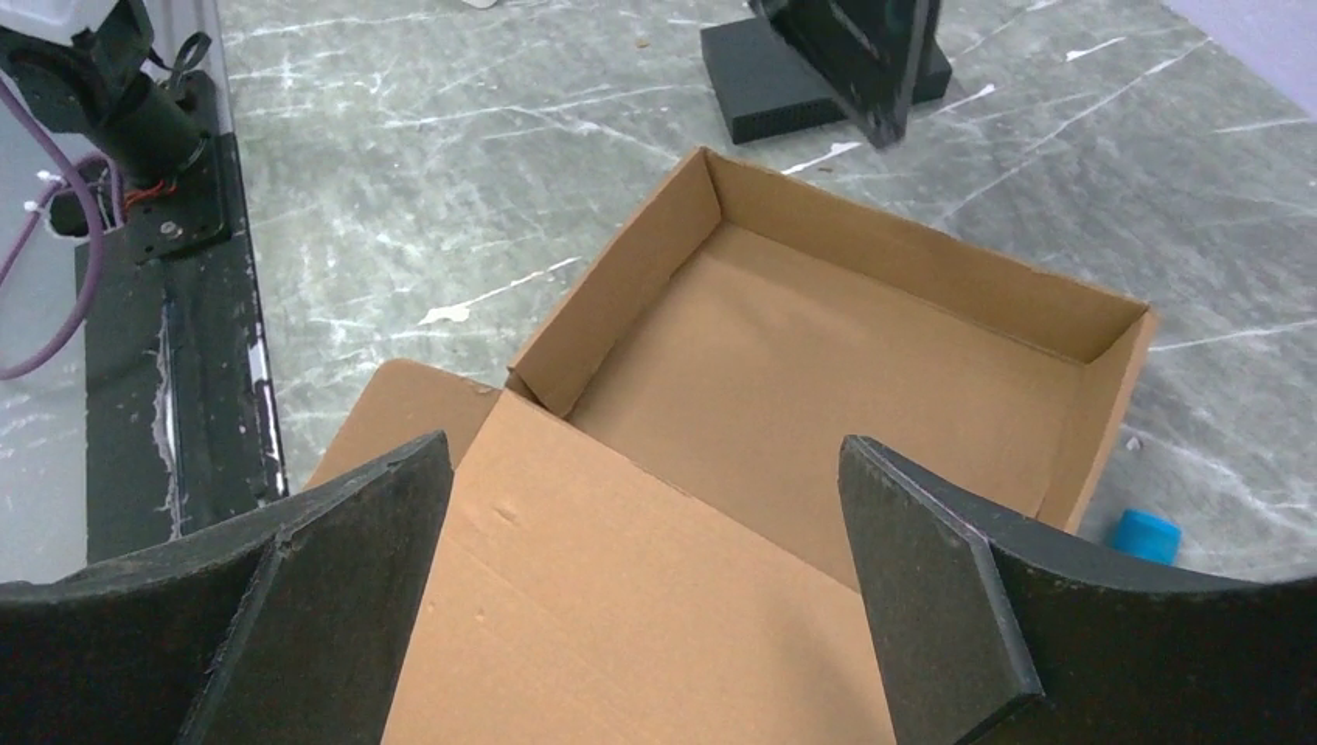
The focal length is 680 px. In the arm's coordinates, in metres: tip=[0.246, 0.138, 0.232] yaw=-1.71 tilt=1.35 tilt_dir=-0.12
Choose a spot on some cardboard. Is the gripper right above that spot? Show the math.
Cardboard: at (780, 322)
Spot straight below the gripper: (693, 583)
Gap right in the picture ~ 0.052 m
Gap up in the picture ~ 0.167 m
Picture right, in the arm's axes = (cos(yaw), sin(yaw)) = (cos(-1.71), sin(-1.71)) = (-0.139, -0.990)
Picture up, in the arm's axes = (-sin(yaw), cos(yaw)) = (0.990, -0.139)
Move = gap right * picture right + gap up * picture up = 0.052 * (-0.139, -0.990) + 0.167 * (0.990, -0.139) = (0.158, -0.075) m
Goal = tip + move = (0.246, 0.138) + (0.158, -0.075) = (0.404, 0.063) m
Distance to move = sqrt(0.158**2 + (-0.075)**2) = 0.175 m
Lined up (within 0.02 m)? 0.175 >= 0.02, so no
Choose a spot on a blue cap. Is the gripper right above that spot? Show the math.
Blue cap: at (1145, 536)
Spot straight below the gripper: (693, 583)
Gap right in the picture ~ 0.219 m
Gap up in the picture ~ 0.027 m
Picture right, in the arm's axes = (cos(yaw), sin(yaw)) = (cos(-1.71), sin(-1.71)) = (-0.139, -0.990)
Picture up, in the arm's axes = (-sin(yaw), cos(yaw)) = (0.990, -0.139)
Move = gap right * picture right + gap up * picture up = 0.219 * (-0.139, -0.990) + 0.027 * (0.990, -0.139) = (-0.004, -0.221) m
Goal = tip + move = (0.246, 0.138) + (-0.004, -0.221) = (0.242, -0.083) m
Distance to move = sqrt((-0.004)**2 + (-0.221)**2) = 0.221 m
Lined up (within 0.02 m)? 0.221 >= 0.02, so no
